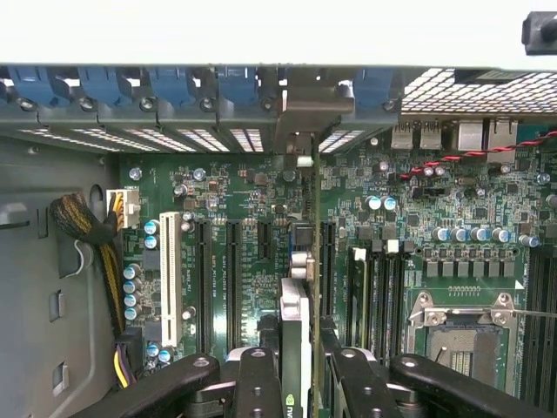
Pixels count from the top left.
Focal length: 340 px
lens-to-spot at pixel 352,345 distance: 22.9 centimetres
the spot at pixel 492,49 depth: 7.5 centimetres
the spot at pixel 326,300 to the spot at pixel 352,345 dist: 3.5 centimetres
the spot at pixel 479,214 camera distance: 22.8 centimetres
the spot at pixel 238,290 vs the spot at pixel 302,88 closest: The spot at pixel 302,88
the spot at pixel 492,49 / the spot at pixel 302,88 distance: 5.4 centimetres
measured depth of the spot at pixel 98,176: 20.9 centimetres
